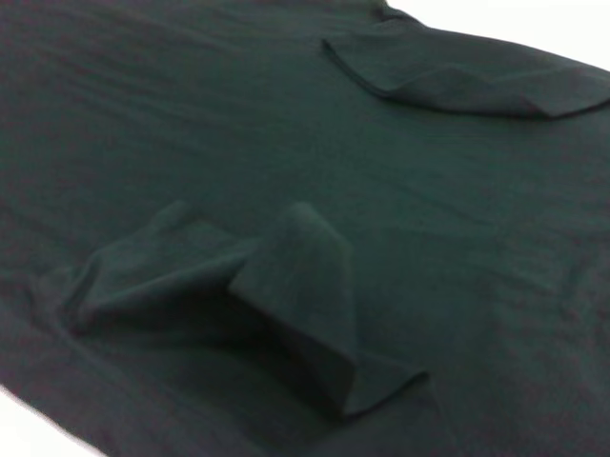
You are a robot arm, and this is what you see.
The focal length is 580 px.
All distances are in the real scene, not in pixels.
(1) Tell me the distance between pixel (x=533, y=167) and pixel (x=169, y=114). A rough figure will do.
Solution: 24cm
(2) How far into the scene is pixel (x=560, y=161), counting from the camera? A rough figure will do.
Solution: 37cm
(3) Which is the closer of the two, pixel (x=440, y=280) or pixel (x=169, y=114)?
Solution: Pixel (x=440, y=280)
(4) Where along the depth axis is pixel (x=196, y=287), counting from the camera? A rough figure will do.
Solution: 27cm
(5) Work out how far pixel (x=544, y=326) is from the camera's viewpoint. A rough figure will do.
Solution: 28cm
